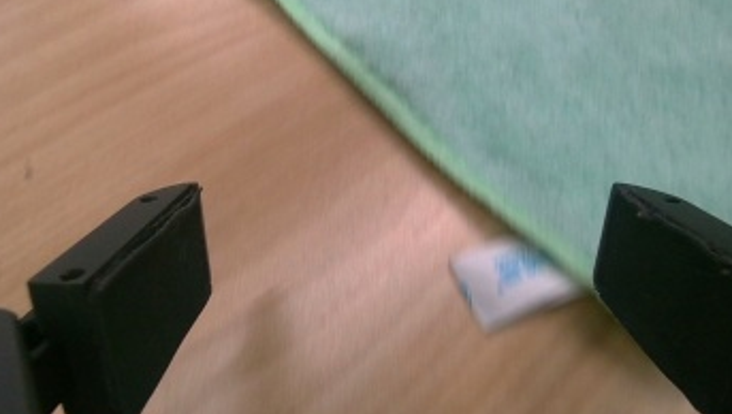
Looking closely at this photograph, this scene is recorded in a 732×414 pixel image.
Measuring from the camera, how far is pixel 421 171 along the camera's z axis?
142 millimetres

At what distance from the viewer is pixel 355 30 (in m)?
0.17

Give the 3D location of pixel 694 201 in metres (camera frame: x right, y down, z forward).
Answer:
(0.097, -0.002, 0.134)

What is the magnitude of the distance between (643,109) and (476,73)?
5.5 cm

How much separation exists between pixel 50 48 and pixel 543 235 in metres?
0.18

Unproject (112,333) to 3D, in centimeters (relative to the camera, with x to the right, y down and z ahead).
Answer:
(-3.5, 1.8, 6.4)

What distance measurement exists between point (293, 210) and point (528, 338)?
7.4 cm

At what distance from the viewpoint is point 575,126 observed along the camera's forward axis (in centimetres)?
14.7

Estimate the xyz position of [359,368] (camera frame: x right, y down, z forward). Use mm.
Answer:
(-2, 41, 117)

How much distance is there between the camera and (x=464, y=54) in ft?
0.53

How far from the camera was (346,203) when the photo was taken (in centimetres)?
13.8

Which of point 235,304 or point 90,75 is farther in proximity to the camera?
point 90,75

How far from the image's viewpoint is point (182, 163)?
0.15 meters

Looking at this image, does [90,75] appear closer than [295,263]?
No

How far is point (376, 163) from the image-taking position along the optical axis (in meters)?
0.14

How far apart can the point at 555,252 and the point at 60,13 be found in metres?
0.19

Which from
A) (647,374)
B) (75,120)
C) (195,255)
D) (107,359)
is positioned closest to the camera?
(107,359)

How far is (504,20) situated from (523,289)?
10.0 cm

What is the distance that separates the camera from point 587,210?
134mm

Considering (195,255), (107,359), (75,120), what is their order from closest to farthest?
(107,359), (195,255), (75,120)

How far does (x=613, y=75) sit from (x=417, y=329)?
110 mm

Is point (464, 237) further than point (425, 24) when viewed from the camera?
No

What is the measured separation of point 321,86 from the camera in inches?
6.19
